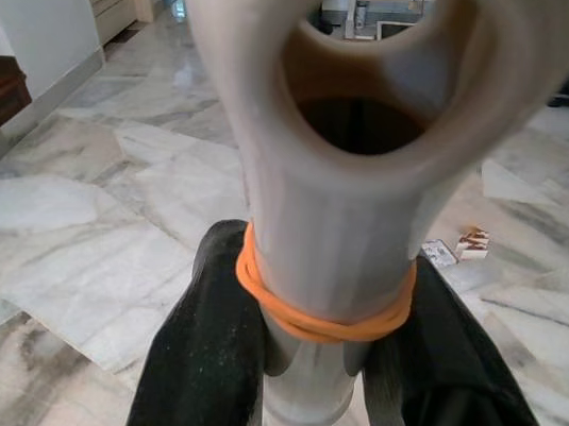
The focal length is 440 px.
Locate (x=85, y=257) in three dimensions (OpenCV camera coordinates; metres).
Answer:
(-0.514, 0.115, 1.105)

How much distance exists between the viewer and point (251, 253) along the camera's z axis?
0.067 metres

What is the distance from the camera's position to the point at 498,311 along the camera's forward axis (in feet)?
3.256

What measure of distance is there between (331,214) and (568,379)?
103.2cm

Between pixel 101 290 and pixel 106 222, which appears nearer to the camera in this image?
pixel 101 290

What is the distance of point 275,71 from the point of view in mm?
61

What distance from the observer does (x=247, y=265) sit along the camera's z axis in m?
0.067

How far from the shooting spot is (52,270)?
1068mm

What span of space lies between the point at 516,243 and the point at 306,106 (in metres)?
1.261

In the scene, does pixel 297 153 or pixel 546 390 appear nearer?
pixel 297 153

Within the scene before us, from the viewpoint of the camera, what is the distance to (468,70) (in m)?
0.061

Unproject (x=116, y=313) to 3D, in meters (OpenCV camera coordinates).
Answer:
(-0.381, 0.229, 0.972)

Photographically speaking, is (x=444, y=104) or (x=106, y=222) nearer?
(x=444, y=104)

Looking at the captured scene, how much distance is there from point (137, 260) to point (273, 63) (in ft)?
3.648

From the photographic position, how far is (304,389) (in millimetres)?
89

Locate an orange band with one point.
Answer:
(321,322)

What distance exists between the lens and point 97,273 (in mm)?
1064
